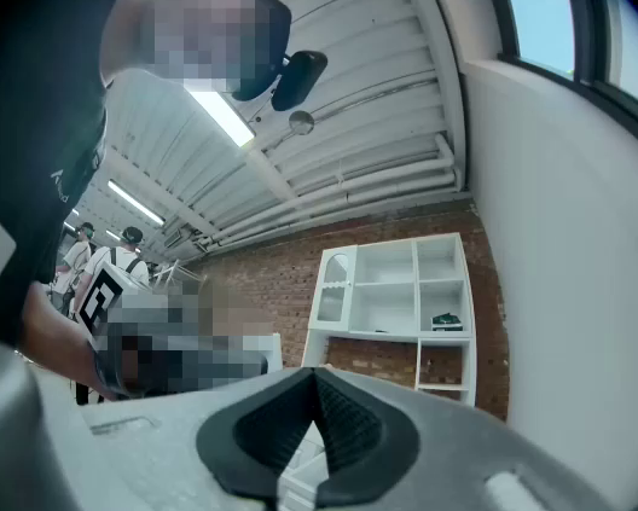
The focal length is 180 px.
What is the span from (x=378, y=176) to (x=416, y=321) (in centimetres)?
134.7

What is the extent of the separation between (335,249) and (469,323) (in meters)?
1.148

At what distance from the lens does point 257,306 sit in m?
2.211

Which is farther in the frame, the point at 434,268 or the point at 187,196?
the point at 187,196

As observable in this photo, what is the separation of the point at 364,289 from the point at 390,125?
1686 millimetres

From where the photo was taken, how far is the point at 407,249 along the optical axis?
1.388 meters

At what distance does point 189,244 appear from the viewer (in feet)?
12.290

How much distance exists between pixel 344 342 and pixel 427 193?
1676 mm

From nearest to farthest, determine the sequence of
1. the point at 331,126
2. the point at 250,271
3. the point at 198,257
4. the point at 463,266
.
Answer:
the point at 463,266 → the point at 331,126 → the point at 250,271 → the point at 198,257

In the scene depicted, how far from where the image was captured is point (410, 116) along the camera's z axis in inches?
59.40

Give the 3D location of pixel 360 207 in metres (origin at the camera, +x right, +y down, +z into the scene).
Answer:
(0.484, -0.567, 2.088)

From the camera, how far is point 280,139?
2.004m

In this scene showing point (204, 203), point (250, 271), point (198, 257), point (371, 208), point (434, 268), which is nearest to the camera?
point (434, 268)

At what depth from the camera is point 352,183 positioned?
1804 millimetres

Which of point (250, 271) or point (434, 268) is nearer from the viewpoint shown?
point (434, 268)

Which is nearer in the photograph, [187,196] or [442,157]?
[442,157]

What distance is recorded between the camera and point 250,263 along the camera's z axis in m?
2.832

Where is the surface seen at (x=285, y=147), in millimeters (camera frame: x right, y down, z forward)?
(-402, -1336, 2095)

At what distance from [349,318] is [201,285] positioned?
316.2cm

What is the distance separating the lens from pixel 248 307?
2.208m

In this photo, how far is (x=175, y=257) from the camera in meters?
4.558

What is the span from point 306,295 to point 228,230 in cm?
184.4

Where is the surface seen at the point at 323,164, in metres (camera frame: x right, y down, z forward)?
(0.055, -1.140, 2.196)
